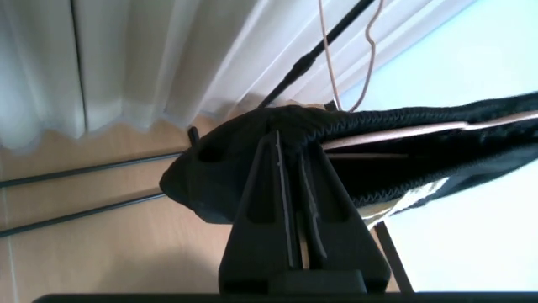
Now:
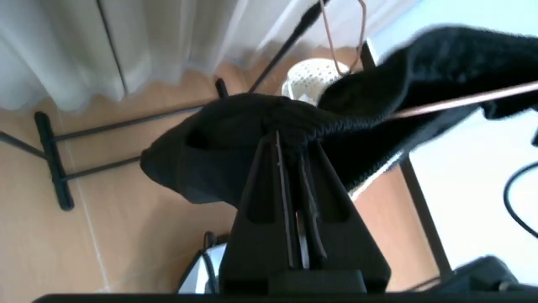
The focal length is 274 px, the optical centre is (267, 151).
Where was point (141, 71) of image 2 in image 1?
[109, 115]
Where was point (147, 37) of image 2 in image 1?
[121, 79]
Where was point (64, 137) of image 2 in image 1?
[2, 184]
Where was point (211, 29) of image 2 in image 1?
[190, 77]
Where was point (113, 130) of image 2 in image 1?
[66, 177]
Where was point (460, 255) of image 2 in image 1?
out of view
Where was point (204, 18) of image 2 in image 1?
[185, 65]
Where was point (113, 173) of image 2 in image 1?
[58, 229]
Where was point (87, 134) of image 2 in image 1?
[31, 181]
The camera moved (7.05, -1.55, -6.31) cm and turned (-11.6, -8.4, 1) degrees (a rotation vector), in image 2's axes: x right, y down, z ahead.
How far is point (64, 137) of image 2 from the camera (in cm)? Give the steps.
Match in image 1: (2, 184)
Lens distortion: small
Corrected for the turn = (2, 184) rotated by (11.6, 8.4, -1) degrees = (72, 131)
Shift in x = 72 − 64 = 8 px, too small to triangulate
Depth by eye ≈ 111.7 cm
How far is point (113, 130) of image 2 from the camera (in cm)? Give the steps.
Match in image 1: (66, 177)
Lens distortion: small
Corrected for the turn = (66, 177) rotated by (11.6, 8.4, -1) degrees = (122, 124)
Shift in x = 122 − 113 = 9 px, too small to triangulate
Depth by eye ≈ 120.1 cm
